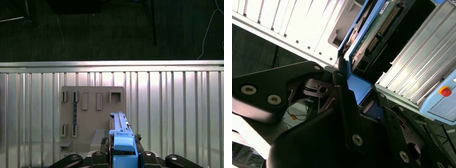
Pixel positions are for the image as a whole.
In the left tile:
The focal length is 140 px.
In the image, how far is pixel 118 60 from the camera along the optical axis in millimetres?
1280

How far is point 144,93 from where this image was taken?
1.511 feet

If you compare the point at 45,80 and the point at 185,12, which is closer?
the point at 45,80

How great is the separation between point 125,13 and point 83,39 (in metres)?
0.462

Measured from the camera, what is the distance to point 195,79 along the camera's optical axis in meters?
0.460

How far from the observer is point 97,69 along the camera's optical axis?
462 mm

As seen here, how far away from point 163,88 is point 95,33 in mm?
1019

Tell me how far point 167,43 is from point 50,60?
1.108m

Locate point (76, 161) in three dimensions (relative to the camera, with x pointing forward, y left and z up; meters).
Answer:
(0.097, 0.025, -0.054)

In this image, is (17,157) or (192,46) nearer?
(17,157)

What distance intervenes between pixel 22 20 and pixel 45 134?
130.0 centimetres

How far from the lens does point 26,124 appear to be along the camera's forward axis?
46.2 cm

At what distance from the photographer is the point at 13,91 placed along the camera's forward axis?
0.464 metres

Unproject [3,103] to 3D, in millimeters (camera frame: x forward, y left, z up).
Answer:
(464, 368, -62)

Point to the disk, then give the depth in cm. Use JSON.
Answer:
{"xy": [121, 138], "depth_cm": 12.3}

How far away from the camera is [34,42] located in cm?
129.6

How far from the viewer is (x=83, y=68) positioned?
18.18 inches
